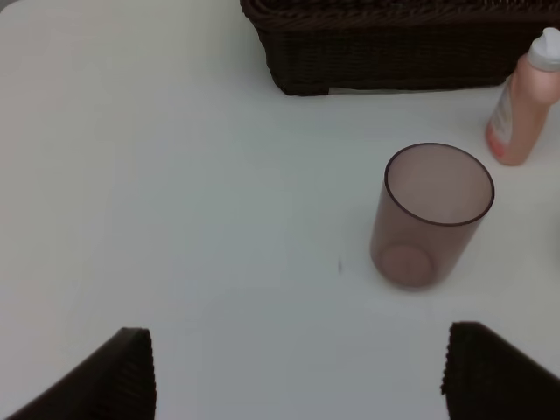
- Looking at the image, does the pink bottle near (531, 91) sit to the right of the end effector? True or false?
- True
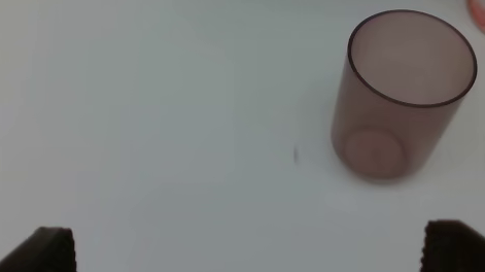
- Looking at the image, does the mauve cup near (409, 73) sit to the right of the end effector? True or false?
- True
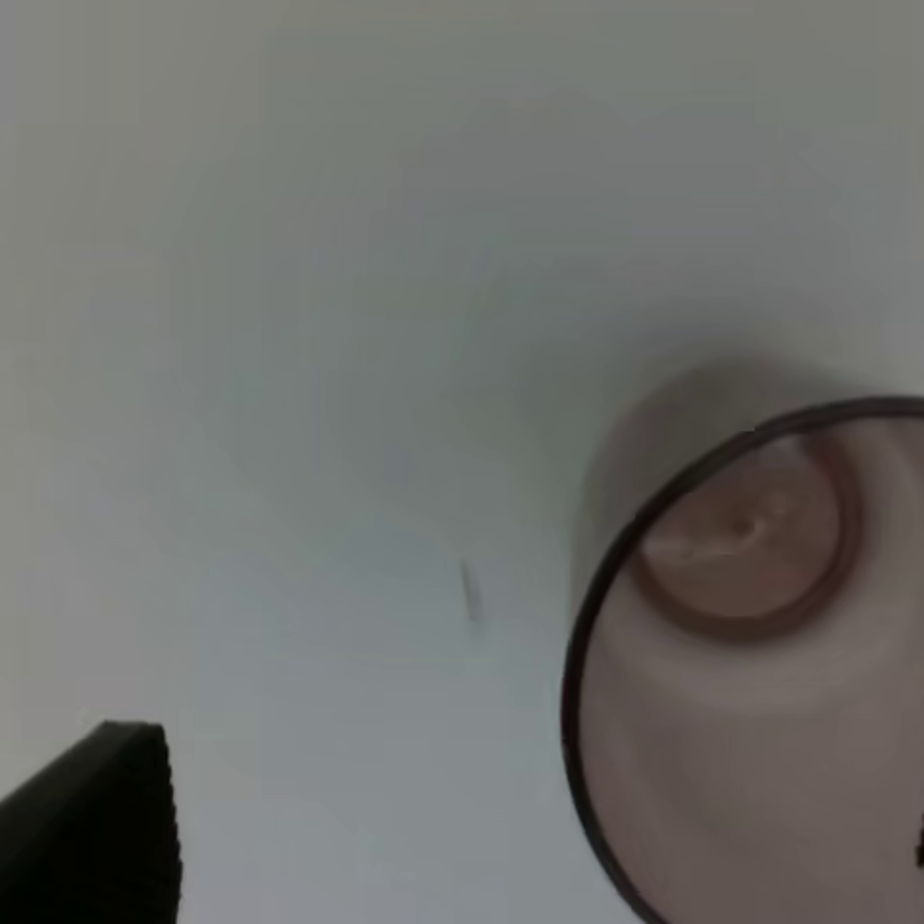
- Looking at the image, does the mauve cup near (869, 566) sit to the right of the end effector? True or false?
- True
